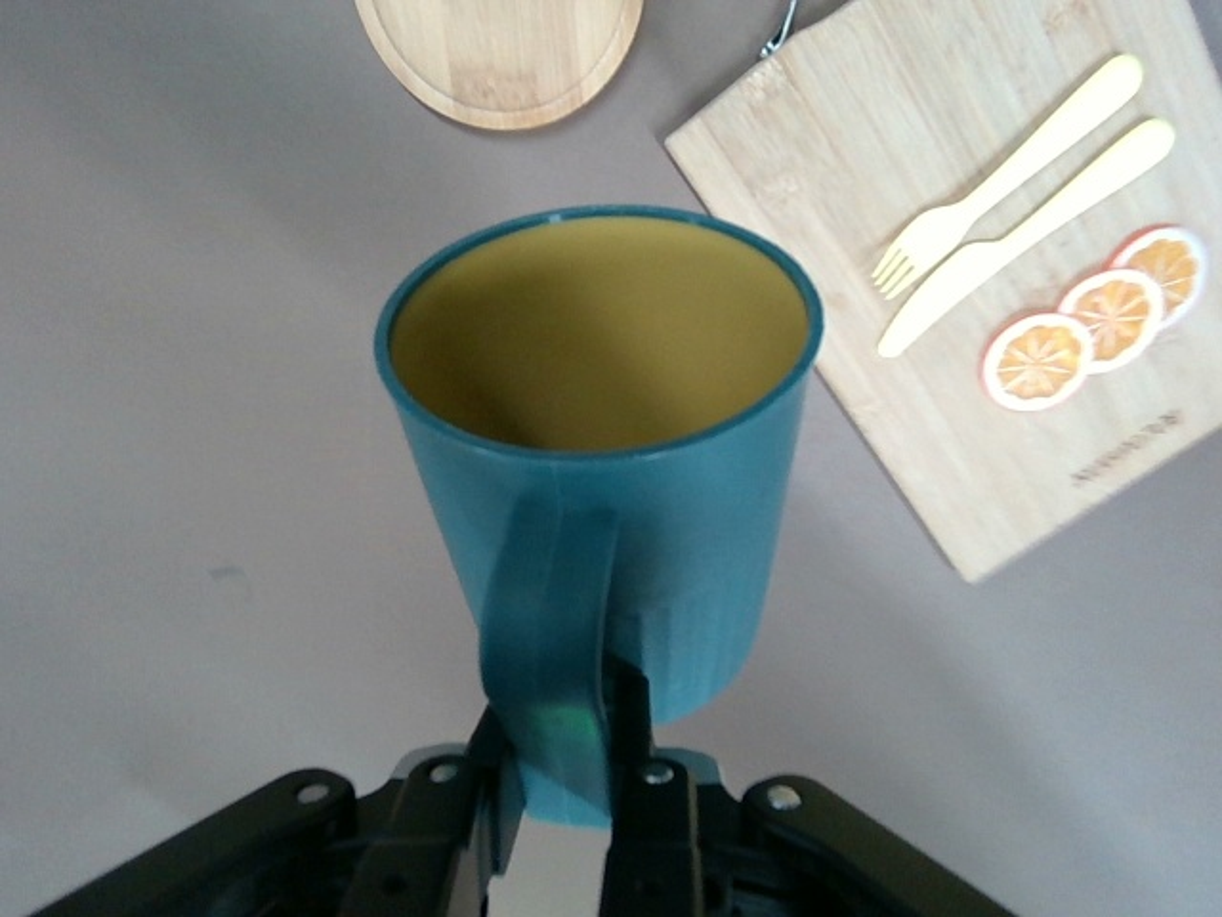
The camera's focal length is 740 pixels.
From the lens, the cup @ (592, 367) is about 6.8 in away.
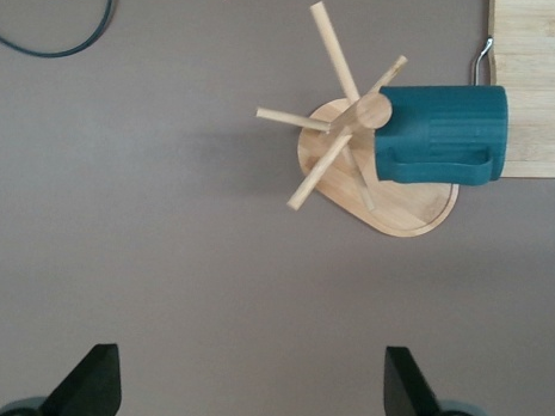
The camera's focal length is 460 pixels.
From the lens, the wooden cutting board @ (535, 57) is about 22.8 in away.
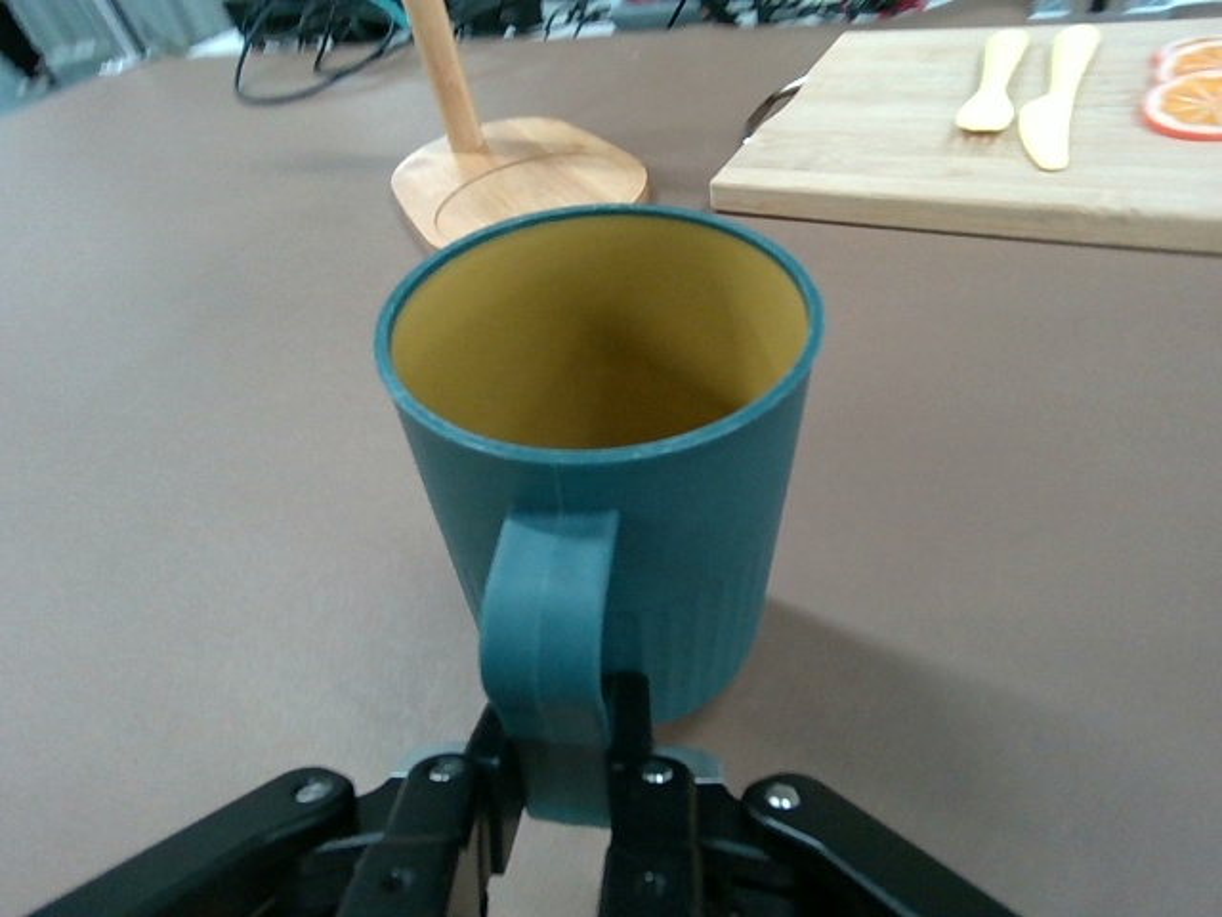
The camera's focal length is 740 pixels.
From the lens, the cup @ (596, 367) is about 6.8 in away.
